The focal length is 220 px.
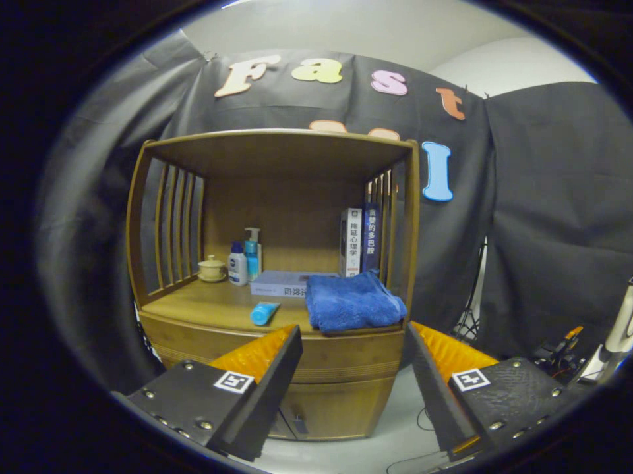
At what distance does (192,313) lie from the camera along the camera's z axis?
37.5 cm

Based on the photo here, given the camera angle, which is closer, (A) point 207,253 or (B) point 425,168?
(A) point 207,253

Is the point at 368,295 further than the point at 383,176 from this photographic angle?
No

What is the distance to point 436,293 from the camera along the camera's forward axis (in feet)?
2.71

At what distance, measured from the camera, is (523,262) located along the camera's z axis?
0.62m

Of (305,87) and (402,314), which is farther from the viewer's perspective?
(305,87)

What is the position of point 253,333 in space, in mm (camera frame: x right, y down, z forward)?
(-117, 187, 330)

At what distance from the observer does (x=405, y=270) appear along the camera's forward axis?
34.5cm

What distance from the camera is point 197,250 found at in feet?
2.09

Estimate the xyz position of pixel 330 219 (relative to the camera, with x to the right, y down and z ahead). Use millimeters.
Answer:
(44, -64, 692)

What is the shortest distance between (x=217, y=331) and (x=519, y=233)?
3.776 ft

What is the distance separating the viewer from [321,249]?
69.1cm

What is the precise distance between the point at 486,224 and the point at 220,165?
114.7cm

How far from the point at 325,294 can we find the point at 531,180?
108.4 centimetres

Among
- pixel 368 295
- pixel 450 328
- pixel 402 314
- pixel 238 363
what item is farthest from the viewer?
pixel 450 328

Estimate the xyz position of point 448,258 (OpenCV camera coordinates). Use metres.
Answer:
(0.546, 0.101, 0.781)

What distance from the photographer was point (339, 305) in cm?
33.2

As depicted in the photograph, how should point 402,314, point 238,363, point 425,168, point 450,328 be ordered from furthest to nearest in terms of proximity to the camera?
point 450,328
point 425,168
point 402,314
point 238,363

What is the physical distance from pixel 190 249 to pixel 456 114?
1404mm

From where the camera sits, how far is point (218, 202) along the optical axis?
0.68 m

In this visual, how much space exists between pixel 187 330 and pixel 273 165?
1.581 feet

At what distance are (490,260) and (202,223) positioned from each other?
4.129ft

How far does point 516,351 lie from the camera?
54.5 cm
